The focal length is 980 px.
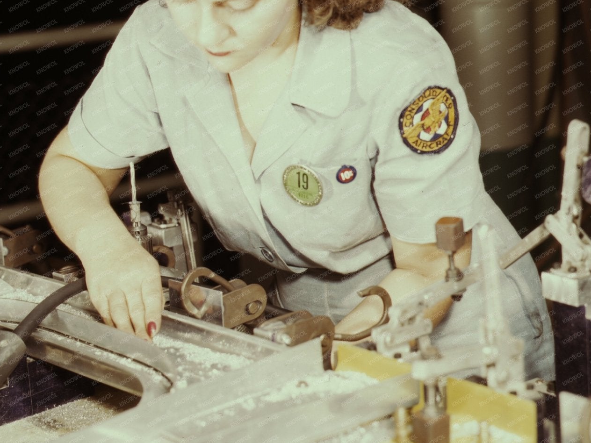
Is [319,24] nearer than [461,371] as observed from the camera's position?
No

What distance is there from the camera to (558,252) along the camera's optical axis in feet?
12.0

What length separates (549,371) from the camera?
174 cm

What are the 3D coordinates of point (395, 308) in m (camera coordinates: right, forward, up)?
(0.11, 1.08, -0.10)

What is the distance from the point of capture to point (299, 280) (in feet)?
6.02

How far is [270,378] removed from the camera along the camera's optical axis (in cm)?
120

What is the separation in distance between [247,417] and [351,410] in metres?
0.12

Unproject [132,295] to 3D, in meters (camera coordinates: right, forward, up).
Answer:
(-0.24, 1.44, -0.11)

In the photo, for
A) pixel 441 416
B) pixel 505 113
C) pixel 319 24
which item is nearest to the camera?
pixel 441 416

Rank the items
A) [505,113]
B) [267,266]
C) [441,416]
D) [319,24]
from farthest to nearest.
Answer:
[505,113] > [267,266] > [319,24] > [441,416]

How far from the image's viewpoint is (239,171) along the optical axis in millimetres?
1680

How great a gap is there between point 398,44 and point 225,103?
321 mm

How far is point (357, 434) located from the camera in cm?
113

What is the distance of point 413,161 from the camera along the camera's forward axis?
5.02ft

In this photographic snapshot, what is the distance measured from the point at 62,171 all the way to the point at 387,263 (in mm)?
621

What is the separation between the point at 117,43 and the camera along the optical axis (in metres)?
1.77

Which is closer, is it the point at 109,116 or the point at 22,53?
the point at 109,116

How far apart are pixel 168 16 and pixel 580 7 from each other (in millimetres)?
2578

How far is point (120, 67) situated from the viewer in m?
1.77

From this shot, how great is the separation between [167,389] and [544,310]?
2.82 ft

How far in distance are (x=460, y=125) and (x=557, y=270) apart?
461 mm

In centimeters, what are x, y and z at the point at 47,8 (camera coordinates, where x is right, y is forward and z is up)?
(-86, 335, 74)

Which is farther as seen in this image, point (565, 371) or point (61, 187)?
point (61, 187)
